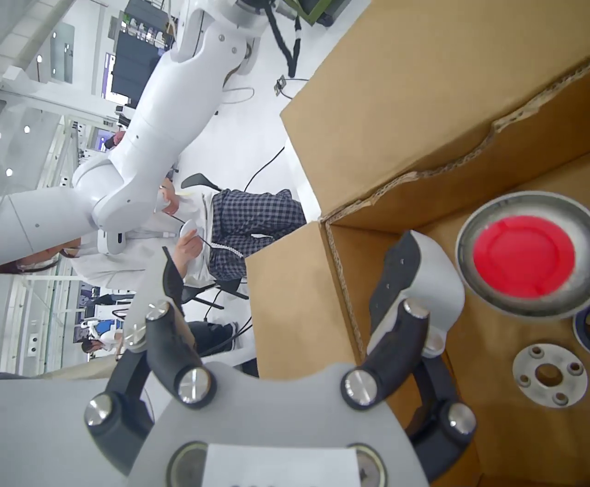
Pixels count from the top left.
> Depth comparison between the point at (490, 196) and the point at (186, 207): which is farther?
The point at (186, 207)
> How far off is the point at (138, 160) from whoever took this picture? Roughly is fine.
32 centimetres
> I'm wondering how far the point at (490, 196) is from the point at (138, 160). Roughly is fine.
45 centimetres
> I'd like to know the distance between the point at (186, 207) and the point at (296, 85). Roughly is fine.
114 centimetres
> Distance of the point at (296, 85) from the lens? Roughly is fine.
142 centimetres
